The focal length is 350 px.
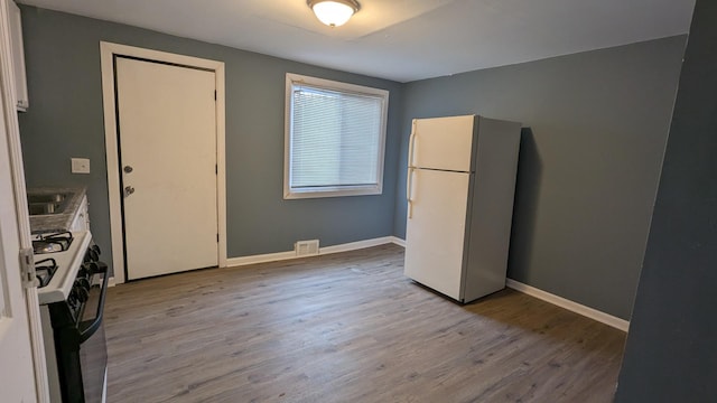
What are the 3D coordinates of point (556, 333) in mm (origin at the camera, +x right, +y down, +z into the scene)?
(1528, 1017, 2732)

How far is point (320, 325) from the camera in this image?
2.67 metres

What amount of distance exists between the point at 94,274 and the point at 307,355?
1321 millimetres

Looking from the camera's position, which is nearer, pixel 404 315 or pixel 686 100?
pixel 686 100

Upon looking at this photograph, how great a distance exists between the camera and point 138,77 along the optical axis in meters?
3.04

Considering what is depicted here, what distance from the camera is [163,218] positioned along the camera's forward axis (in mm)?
3332

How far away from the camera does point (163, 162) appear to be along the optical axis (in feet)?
10.7

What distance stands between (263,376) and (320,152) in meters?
2.68

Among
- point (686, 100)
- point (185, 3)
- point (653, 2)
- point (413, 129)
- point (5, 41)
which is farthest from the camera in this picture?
point (413, 129)

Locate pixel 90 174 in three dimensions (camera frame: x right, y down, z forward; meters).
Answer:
(-2.24, -0.23, 2.95)

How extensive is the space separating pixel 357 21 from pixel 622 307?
3.03 meters

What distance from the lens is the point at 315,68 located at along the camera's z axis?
3.99 m

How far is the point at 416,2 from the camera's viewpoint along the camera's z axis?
217 centimetres

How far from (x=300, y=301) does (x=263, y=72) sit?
7.68ft

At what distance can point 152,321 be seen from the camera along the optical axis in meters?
2.60

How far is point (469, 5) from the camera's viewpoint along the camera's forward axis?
2146 millimetres

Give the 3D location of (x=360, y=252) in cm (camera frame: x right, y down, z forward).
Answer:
(2, 66, 458)

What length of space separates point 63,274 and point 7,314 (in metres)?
0.43

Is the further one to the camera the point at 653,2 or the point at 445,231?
the point at 445,231

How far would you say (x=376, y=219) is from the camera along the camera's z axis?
4.89 m

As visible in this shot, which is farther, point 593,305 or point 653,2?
point 593,305

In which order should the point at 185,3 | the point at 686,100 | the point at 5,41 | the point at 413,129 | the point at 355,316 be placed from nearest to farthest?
the point at 686,100
the point at 5,41
the point at 185,3
the point at 355,316
the point at 413,129

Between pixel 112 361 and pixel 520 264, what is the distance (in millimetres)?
3404
